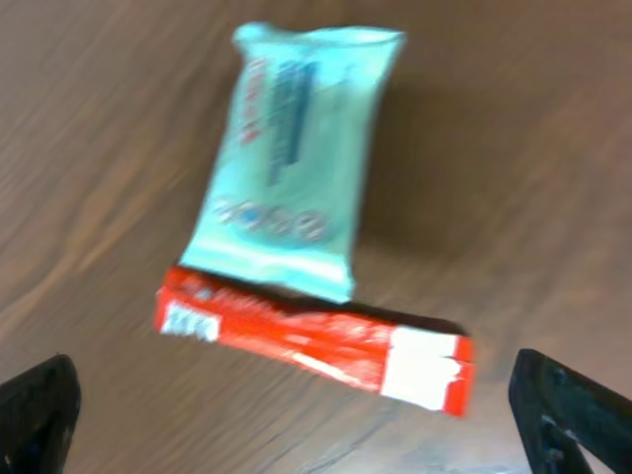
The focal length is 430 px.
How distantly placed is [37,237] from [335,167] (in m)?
0.19

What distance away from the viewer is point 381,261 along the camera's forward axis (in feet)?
0.69

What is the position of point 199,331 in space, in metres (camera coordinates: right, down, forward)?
(-0.059, 0.048, 0.214)

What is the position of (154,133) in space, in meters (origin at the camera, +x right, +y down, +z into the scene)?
(-0.095, -0.061, 0.245)

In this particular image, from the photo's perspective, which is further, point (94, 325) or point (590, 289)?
point (94, 325)

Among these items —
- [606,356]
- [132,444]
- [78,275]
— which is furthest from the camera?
[78,275]

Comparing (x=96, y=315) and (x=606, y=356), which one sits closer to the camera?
(x=606, y=356)

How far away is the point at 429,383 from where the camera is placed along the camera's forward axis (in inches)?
7.64

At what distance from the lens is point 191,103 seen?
243mm

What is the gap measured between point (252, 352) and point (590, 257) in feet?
0.53

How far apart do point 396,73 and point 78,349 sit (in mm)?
233

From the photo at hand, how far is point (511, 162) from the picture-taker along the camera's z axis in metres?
0.20

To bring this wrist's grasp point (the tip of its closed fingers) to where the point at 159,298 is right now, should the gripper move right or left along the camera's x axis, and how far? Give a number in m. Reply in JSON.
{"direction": "left", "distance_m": 0.076}

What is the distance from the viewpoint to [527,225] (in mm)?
199

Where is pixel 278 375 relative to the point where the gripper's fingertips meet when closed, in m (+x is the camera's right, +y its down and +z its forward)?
(-0.012, 0.035, 0.118)

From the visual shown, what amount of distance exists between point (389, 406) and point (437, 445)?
1.03 inches

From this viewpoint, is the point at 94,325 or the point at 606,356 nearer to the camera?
the point at 606,356

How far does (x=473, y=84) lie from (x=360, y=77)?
0.06 metres

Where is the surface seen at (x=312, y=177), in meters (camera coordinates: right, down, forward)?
(-0.002, -0.029, 0.205)

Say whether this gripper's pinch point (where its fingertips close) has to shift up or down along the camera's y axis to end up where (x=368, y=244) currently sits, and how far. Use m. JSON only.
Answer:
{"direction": "up", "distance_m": 0.031}

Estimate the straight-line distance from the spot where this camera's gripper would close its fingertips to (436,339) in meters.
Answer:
0.12

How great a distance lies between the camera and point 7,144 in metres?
0.27

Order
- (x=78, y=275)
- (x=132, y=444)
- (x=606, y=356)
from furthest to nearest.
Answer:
1. (x=78, y=275)
2. (x=132, y=444)
3. (x=606, y=356)

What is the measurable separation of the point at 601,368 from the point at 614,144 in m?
0.10

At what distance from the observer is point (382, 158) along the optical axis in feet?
0.71

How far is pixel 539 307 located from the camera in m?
0.19

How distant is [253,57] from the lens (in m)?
0.23
